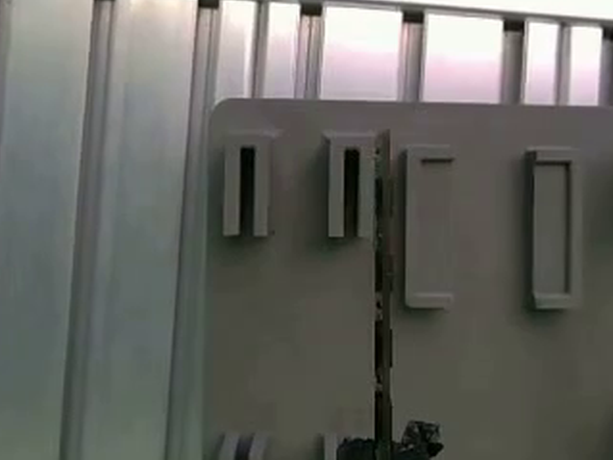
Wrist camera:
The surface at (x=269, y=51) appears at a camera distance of 28.6 cm.
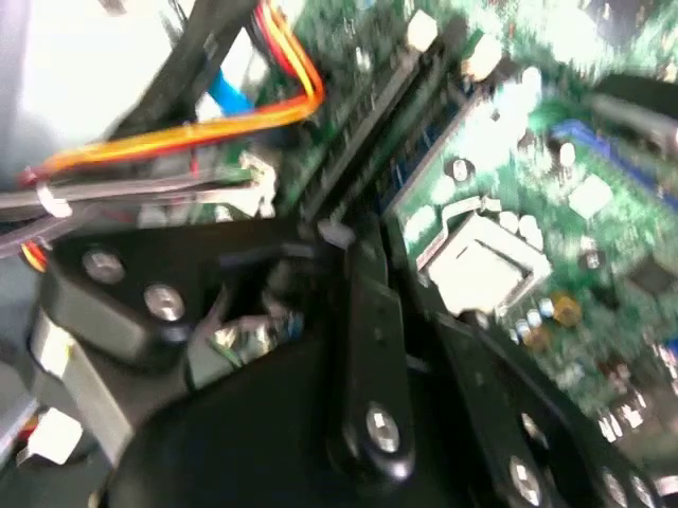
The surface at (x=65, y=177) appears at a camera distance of 11.3 cm.
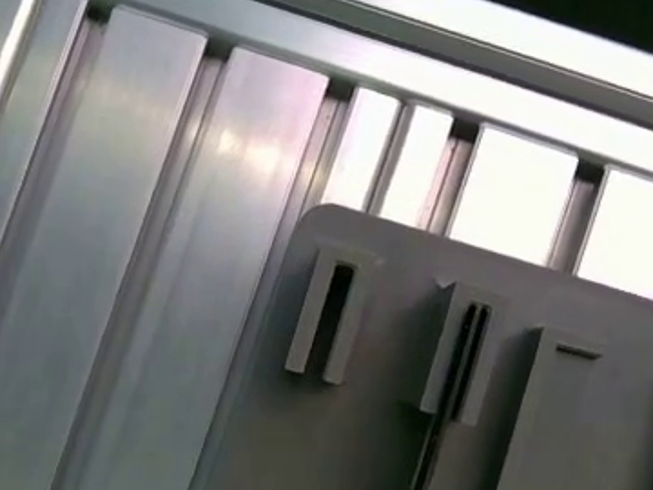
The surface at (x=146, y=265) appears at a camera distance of 21.5 cm.
